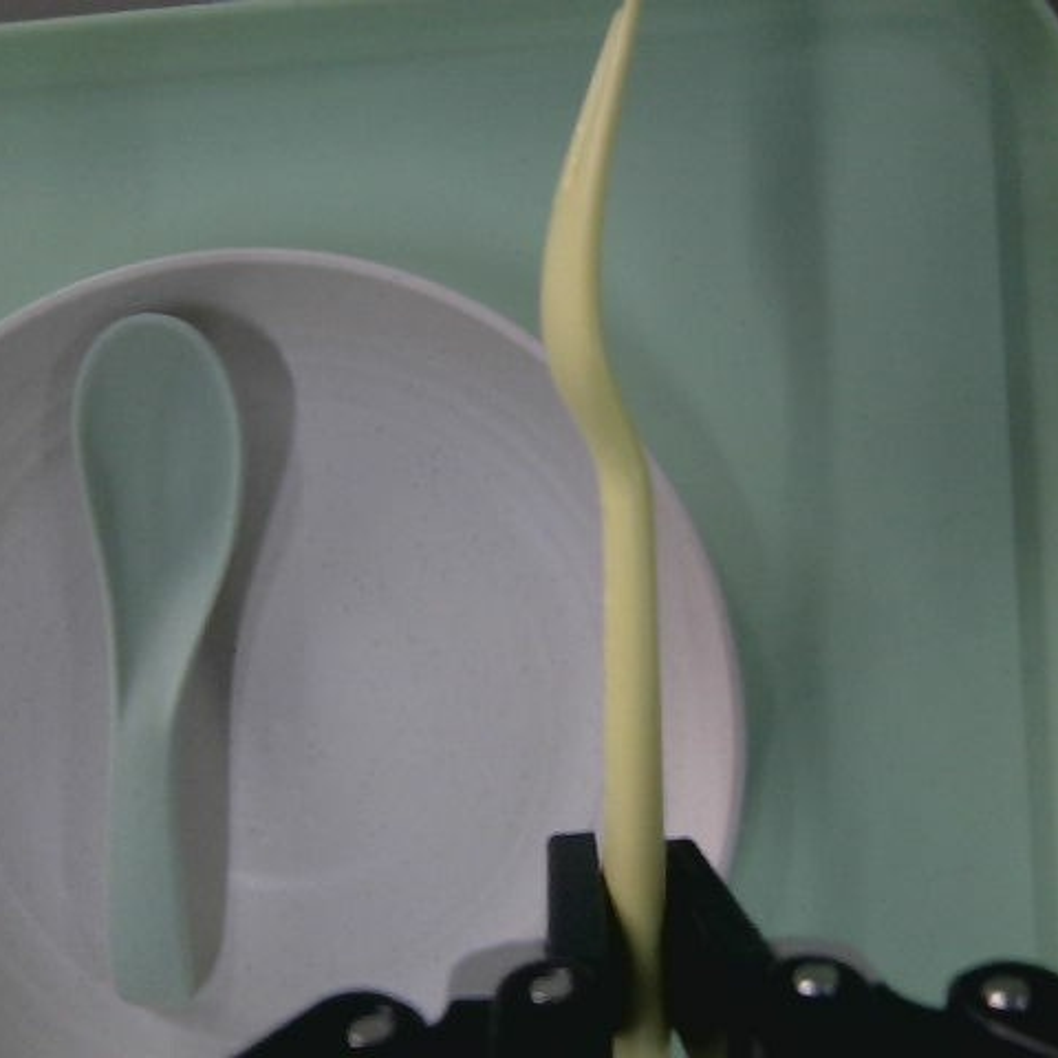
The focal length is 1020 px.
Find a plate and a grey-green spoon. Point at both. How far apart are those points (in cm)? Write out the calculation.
Plate: pixel (402, 651), depth: about 22.9 cm
Grey-green spoon: pixel (157, 408), depth: about 22.0 cm
Difference in the image plane: about 7.4 cm
Depth difference = 22.9 - 22.0 = 0.9 cm
Total distance = sqrt(difference in the image plane^2 + depth difference^2) = sqrt(7.4^2 + 0.9^2) = 7.5 cm
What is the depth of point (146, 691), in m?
0.220
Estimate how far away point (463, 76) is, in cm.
23.0
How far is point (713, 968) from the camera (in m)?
0.119
